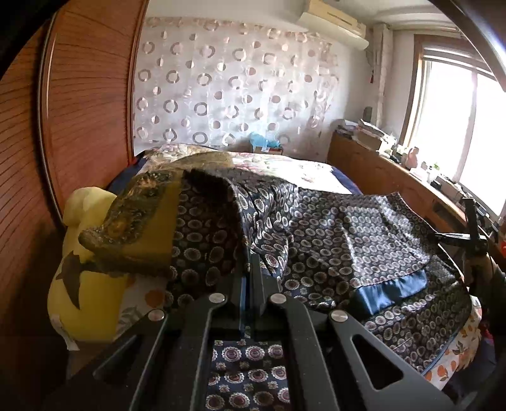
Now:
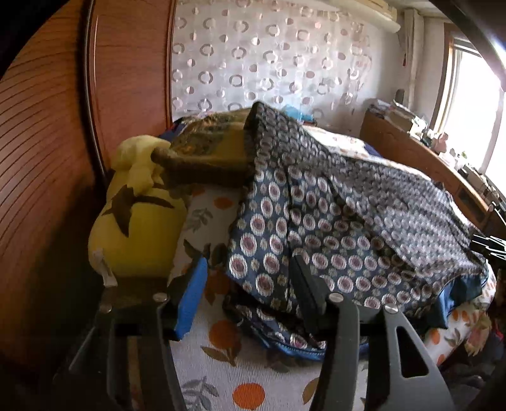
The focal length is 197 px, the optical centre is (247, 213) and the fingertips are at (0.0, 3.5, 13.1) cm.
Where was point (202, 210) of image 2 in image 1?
[132, 308]
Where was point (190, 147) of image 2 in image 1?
[120, 223]
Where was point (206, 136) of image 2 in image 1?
[139, 206]
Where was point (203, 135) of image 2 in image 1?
[137, 203]
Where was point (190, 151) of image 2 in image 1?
[120, 230]
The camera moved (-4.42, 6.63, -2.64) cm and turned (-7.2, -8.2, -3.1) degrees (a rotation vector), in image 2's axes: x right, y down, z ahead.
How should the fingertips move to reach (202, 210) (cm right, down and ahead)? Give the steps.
In image 1: (132, 308)
Lens distortion: too large to triangulate
Estimated depth ≈ 19.9 cm
Right of the camera = (x - centre x) × depth / focal length = (202 - 247) × 19.9 / 197 = -4.5 cm
Down from the camera = (y - centre y) × depth / focal length = (210 - 213) × 19.9 / 197 = -0.3 cm
Offset = (right, down, depth) - fingertips = (-4.5, -0.3, 19.9) - (0.0, 3.5, 13.1) = (-4.5, -3.8, 6.8) cm
Would the fingertips close on that exact spot? no
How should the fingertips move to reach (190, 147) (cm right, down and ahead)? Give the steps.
In image 1: (120, 223)
Lens distortion: too large to triangulate
Estimated depth ≈ 25.8 cm
Right of the camera ≈ -8.1 cm
Down from the camera ≈ -9.4 cm
Offset = (right, down, depth) - fingertips = (-8.1, -9.4, 25.8) - (0.0, 3.5, 13.1) = (-8.1, -12.9, 12.7) cm
Would the fingertips close on that exact spot? no
